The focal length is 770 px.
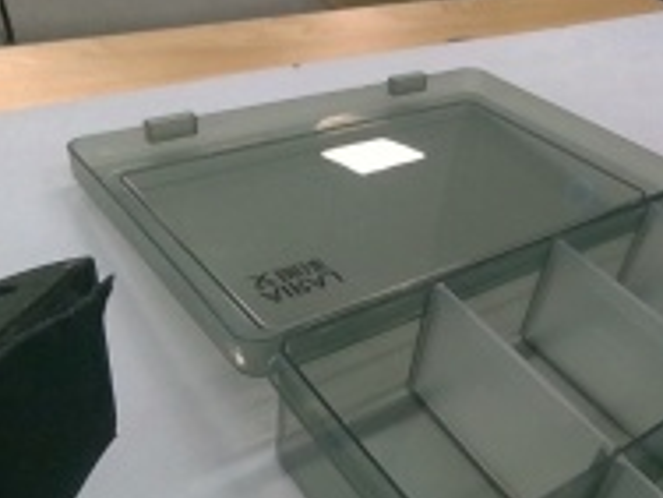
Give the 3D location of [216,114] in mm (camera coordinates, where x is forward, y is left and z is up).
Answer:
(343, 49, 59)

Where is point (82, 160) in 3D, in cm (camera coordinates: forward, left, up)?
(28.5, 8.9, 3.2)

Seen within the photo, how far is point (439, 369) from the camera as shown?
209 mm

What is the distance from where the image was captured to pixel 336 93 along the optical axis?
37.6cm

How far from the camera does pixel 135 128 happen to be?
0.324 metres

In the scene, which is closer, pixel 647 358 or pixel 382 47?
pixel 647 358

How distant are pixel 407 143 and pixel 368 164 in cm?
2.9

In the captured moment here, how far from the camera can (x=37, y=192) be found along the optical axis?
11.28 inches

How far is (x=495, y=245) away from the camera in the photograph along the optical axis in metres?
0.290

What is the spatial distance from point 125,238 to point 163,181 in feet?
0.122

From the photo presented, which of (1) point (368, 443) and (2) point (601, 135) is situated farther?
(2) point (601, 135)

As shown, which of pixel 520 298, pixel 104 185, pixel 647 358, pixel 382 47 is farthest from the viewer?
pixel 382 47

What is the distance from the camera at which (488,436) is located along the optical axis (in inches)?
7.81

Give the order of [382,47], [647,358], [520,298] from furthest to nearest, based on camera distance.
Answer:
1. [382,47]
2. [520,298]
3. [647,358]

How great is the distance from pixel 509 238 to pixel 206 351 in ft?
0.419

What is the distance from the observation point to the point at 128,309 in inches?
9.62

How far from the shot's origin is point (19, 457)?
2.84 inches

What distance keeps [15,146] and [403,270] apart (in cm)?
16.0

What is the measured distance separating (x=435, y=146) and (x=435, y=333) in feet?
0.518

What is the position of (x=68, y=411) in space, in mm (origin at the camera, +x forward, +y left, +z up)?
(81, 27, -17)

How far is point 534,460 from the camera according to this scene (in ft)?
0.610

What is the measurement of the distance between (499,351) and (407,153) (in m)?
0.167

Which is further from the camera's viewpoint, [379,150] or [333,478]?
[379,150]
